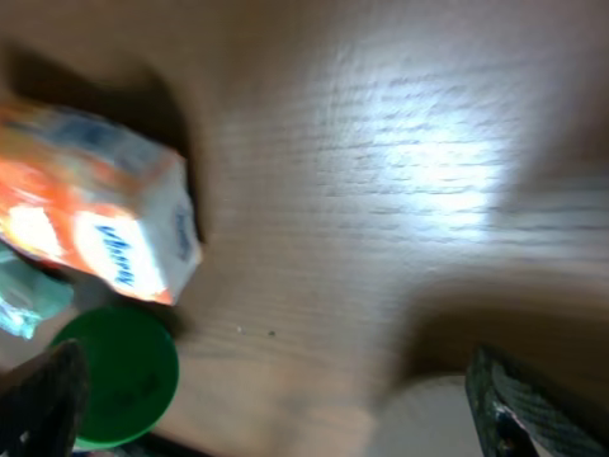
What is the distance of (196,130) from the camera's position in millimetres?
120

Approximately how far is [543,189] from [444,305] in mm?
50

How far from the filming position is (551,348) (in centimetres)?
13.0

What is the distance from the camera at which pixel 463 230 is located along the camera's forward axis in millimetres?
112

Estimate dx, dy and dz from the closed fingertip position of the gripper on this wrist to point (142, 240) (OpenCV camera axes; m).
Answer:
(-0.038, -0.031, 0.018)

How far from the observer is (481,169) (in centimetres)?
9.8

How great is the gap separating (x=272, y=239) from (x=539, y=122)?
0.275 feet

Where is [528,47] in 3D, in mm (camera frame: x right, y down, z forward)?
(41, -34, 79)

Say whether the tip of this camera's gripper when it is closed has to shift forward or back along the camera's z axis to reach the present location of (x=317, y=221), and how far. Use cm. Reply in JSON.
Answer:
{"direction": "forward", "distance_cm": 3.3}

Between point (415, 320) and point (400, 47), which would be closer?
point (400, 47)

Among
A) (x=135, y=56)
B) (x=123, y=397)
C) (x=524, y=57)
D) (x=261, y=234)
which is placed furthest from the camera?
(x=123, y=397)

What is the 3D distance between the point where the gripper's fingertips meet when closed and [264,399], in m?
0.159

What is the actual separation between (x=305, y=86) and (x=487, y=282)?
0.075 meters

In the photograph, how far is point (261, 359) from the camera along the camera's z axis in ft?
0.675

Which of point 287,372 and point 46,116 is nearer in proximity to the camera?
point 46,116

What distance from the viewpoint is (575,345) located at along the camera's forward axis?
0.126 m

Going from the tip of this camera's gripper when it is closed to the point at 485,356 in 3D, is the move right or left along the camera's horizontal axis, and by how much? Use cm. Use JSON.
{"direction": "right", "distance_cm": 4.5}

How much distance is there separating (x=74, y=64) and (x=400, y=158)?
0.100 metres

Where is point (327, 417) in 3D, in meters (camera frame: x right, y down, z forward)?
(0.012, 0.102, 0.223)

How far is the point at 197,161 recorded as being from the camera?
12.9cm

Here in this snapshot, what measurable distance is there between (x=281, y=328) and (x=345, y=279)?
0.050m

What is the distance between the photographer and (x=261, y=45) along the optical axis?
9.6 centimetres

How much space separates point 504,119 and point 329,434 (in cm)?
20.8

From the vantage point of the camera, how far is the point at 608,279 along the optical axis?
0.107m

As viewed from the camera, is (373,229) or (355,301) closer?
(373,229)

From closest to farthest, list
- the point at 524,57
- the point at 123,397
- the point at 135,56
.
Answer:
1. the point at 524,57
2. the point at 135,56
3. the point at 123,397

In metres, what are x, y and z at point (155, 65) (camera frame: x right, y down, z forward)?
(-0.041, -0.045, 0.109)
